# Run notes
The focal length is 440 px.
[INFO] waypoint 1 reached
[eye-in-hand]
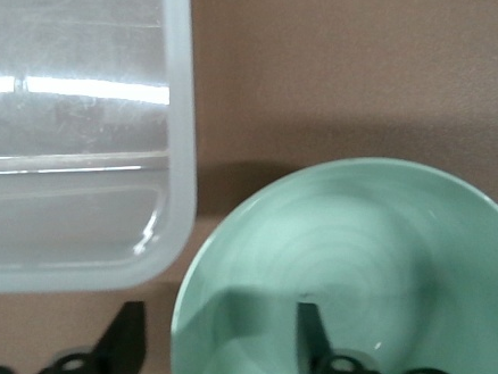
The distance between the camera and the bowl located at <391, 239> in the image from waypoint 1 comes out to 175 mm.
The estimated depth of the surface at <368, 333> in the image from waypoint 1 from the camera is 181 mm.
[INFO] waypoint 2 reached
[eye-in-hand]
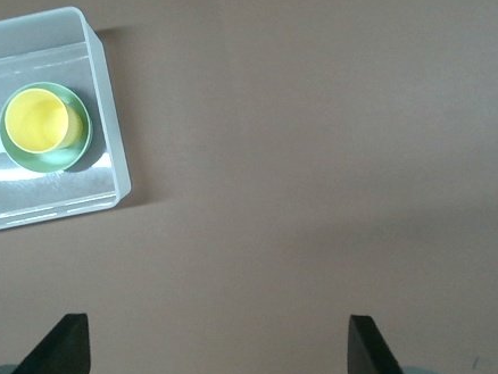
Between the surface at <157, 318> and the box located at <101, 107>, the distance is 305 mm.
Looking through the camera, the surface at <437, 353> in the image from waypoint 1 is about 176 mm away.
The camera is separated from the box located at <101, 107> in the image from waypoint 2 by 519 mm.
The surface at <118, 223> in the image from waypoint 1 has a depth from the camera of 172 mm.
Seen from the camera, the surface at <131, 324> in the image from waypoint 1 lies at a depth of 145 mm.
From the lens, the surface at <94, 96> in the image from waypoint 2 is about 612 mm away.
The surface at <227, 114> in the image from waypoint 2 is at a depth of 615 mm.
